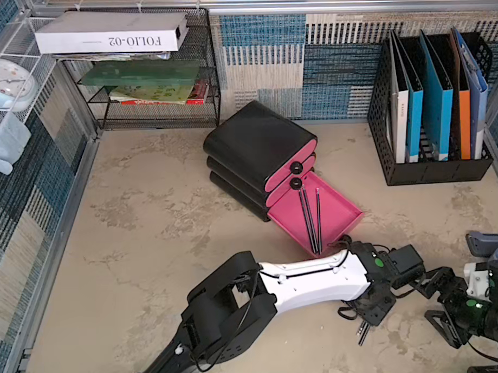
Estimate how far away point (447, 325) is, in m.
0.704
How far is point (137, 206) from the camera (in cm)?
105.8
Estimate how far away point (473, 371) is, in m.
0.693
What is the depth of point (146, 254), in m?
0.972
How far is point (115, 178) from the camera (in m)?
1.122
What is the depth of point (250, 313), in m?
0.498
